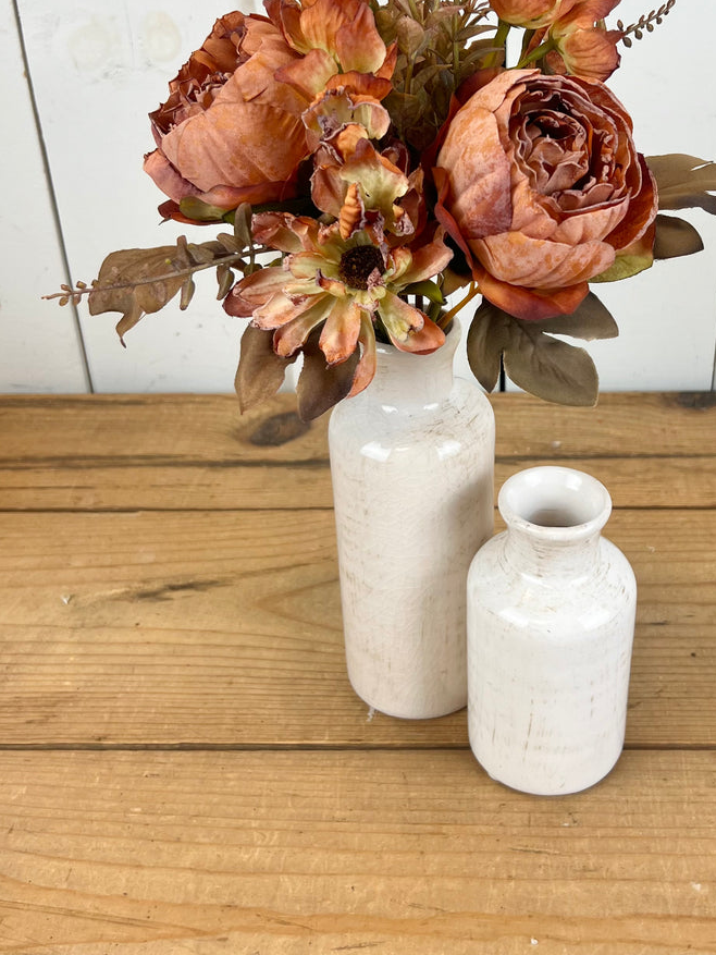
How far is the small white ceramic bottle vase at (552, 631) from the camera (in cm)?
59.1
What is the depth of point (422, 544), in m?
0.617
